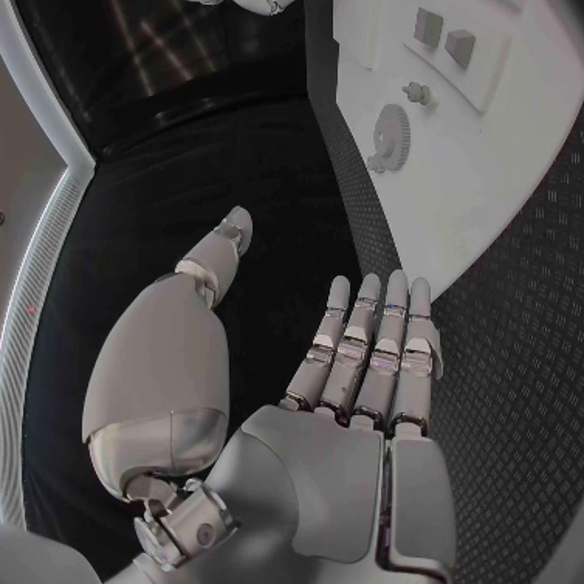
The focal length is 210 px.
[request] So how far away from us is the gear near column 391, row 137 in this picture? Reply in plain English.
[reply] Looks like 20 cm.
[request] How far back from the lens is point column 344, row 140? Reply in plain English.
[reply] Roughly 39 cm from the viewpoint.
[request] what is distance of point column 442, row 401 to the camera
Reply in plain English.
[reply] Close to 19 cm.
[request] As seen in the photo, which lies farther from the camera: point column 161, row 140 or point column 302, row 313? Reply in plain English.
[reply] Looks like point column 161, row 140.
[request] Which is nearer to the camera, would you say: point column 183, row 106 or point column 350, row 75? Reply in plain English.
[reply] Point column 350, row 75 is closer to the camera.
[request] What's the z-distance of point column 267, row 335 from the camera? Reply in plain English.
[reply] 74 cm.
